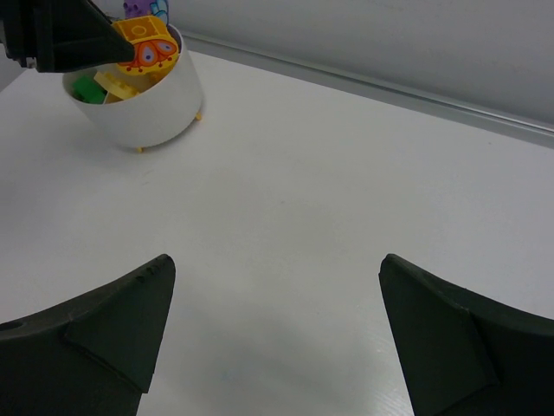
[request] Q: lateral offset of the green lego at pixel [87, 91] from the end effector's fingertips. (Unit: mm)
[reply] left: 217 millimetres
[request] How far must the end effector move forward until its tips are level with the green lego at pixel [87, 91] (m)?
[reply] 0.289 metres
